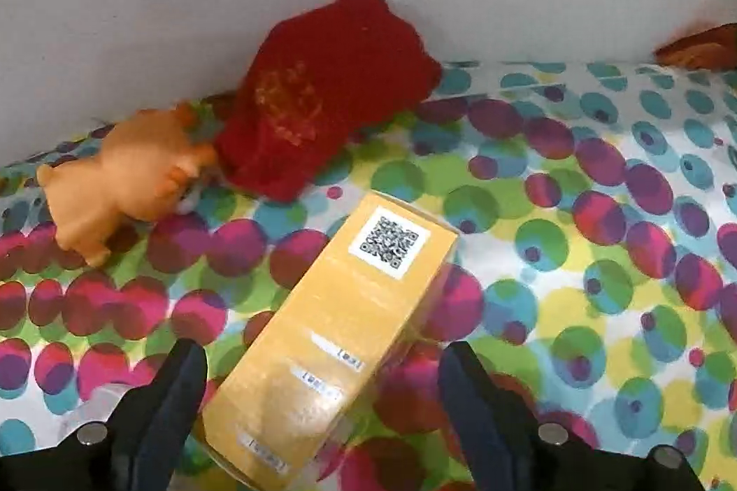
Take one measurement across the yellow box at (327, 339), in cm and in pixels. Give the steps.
Real size: about 2.9 cm
Edges: (281, 305), (374, 375)
Size in pixels = sqrt((374 - 281)^2 + (375 - 305)^2) = 116 px
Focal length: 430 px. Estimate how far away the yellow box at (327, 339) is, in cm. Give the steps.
Depth = focal length * real size / size in pixels = 430 * 2.9 / 116 = 10.8 cm
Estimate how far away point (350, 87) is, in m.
0.164
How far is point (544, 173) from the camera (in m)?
0.176
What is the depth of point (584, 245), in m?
0.156
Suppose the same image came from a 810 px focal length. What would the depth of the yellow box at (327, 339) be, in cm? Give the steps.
Depth = focal length * real size / size in pixels = 810 * 2.9 / 116 = 20.2 cm
